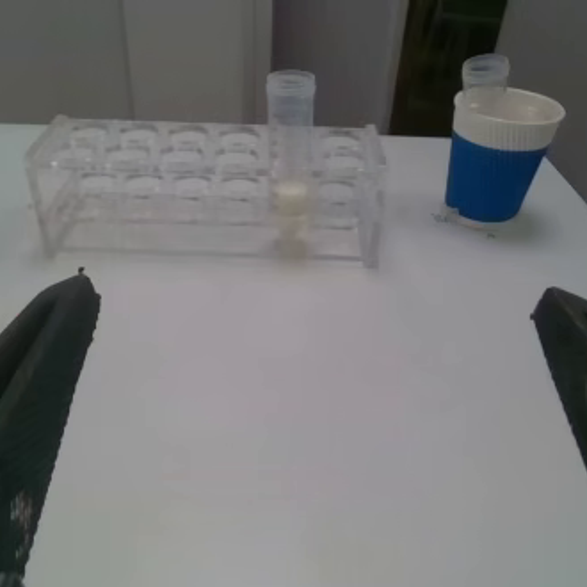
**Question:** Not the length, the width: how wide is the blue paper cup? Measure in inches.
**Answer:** Around 2.5 inches, I'd say.

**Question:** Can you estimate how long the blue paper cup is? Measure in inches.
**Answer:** Probably 3.9 inches.

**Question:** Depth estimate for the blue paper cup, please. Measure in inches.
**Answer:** Its depth is about 15.6 inches.

